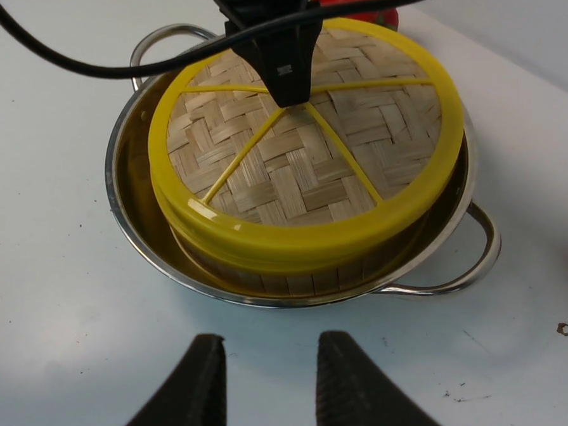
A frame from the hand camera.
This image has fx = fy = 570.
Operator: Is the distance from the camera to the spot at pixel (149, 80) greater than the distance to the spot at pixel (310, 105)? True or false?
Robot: True
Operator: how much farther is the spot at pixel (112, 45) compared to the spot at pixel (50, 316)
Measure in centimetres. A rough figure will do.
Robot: 19
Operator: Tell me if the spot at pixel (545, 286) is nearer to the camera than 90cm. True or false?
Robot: True
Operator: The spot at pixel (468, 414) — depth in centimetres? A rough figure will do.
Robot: 40
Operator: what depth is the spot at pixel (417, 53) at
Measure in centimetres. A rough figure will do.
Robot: 45
